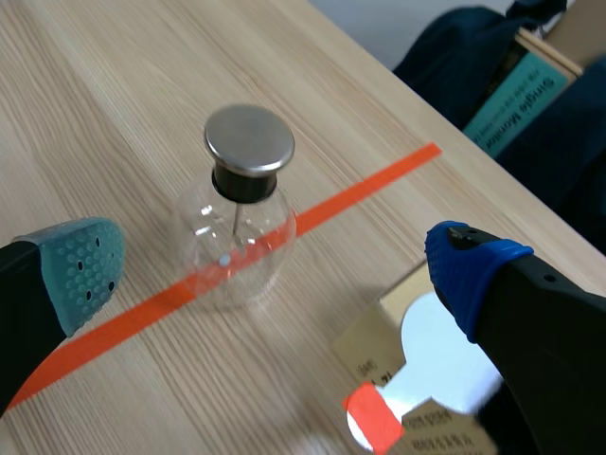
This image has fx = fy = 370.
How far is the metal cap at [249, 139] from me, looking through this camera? 0.202 m
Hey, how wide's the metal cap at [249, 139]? 0.048 m
